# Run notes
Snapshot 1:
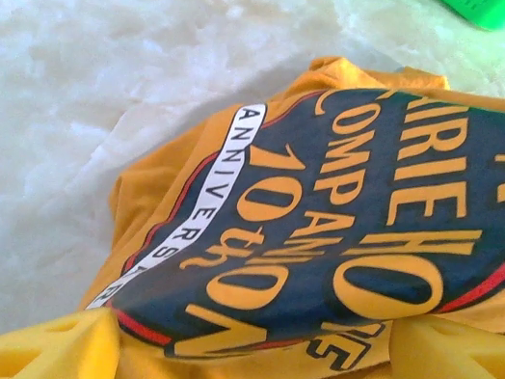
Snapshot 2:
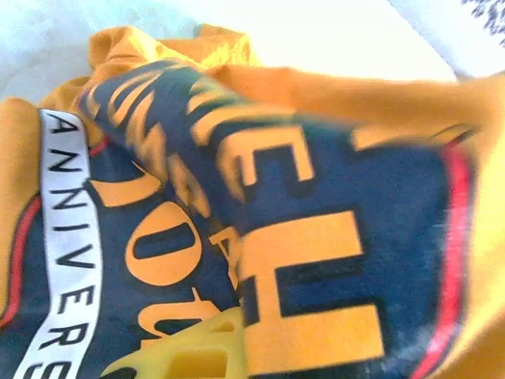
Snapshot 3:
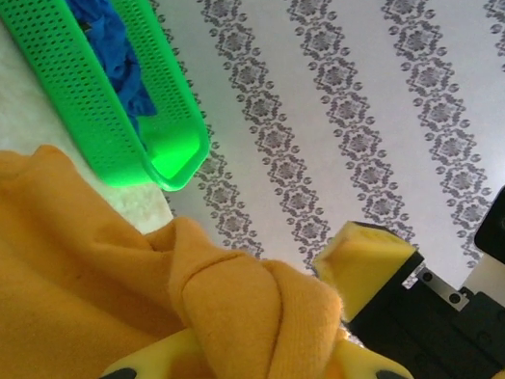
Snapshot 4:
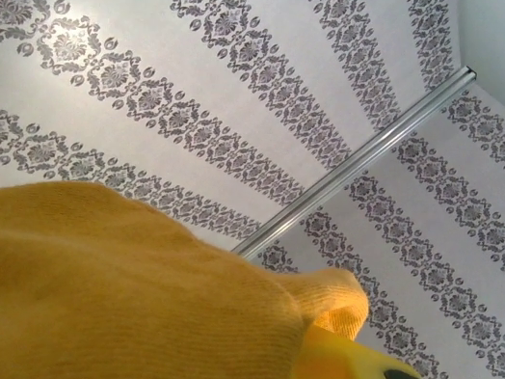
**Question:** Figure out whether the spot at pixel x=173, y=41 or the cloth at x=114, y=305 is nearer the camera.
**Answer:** cloth at x=114, y=305

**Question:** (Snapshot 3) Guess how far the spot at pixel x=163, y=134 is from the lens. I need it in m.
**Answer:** 0.667

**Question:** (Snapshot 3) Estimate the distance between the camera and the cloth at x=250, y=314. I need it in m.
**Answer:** 0.077

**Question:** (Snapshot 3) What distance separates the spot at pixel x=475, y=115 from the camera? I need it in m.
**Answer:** 0.596

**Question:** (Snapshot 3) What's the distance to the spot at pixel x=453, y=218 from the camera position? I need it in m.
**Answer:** 0.641

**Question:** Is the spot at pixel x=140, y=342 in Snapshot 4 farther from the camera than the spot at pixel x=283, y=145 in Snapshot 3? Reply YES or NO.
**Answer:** NO

